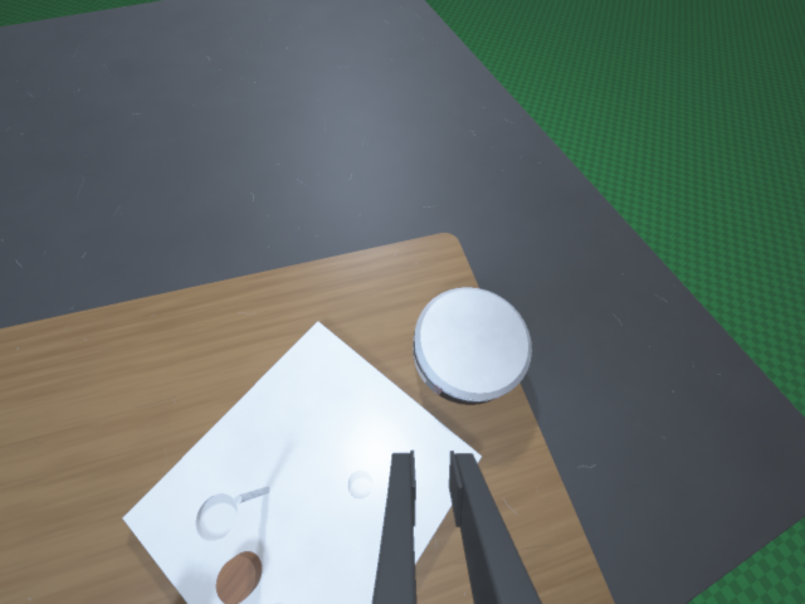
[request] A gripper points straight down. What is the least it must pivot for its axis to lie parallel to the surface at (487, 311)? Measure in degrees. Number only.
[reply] 90
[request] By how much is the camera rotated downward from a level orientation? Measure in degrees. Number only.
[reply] 65
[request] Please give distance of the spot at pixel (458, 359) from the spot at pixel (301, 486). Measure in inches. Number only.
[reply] 5
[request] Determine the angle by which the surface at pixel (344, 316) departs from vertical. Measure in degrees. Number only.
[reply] 90
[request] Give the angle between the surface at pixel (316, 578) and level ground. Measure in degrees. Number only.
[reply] 0
